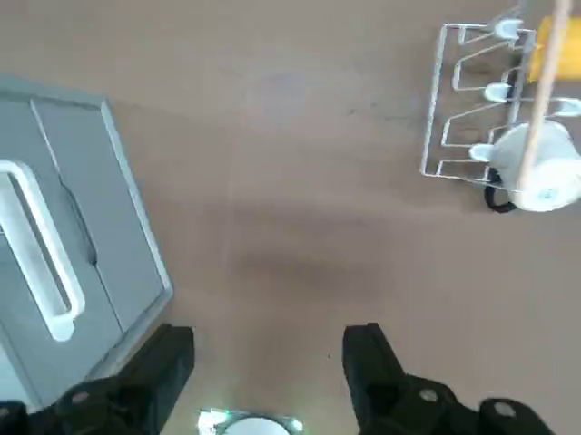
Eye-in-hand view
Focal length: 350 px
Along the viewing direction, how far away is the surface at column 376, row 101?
554 mm.
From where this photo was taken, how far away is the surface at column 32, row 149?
389 mm.
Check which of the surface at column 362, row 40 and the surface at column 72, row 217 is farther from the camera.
The surface at column 362, row 40.
